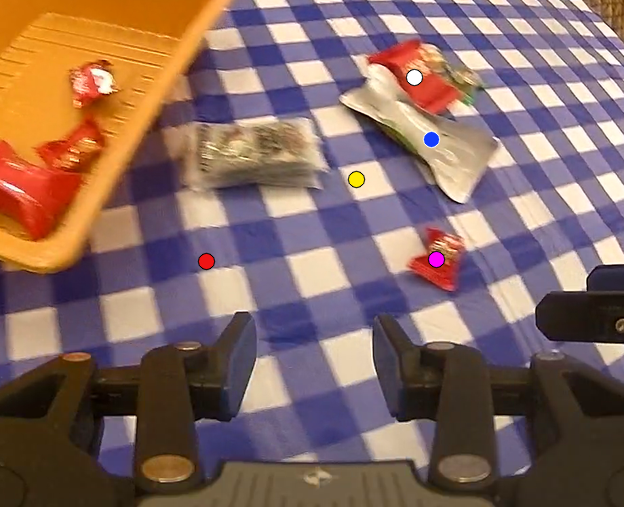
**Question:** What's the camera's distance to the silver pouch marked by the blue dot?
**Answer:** roughly 33.3 centimetres

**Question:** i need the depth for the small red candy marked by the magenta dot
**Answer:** roughly 29.1 centimetres

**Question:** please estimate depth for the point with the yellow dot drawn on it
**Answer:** roughly 32.9 centimetres

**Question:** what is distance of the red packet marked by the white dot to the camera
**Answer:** roughly 36.0 centimetres

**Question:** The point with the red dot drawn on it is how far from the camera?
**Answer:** roughly 27.9 centimetres

